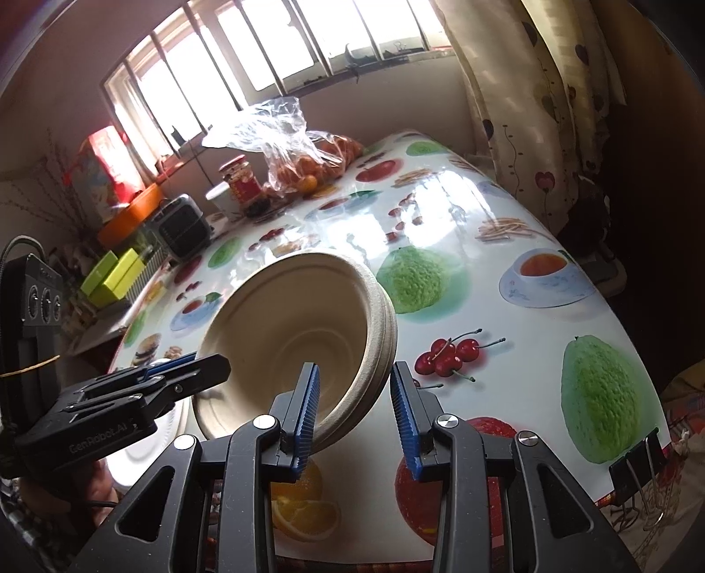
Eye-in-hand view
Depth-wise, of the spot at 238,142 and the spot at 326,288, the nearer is the spot at 326,288.
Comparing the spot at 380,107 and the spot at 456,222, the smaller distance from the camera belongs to the spot at 456,222.
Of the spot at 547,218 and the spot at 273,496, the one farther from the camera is the spot at 547,218.
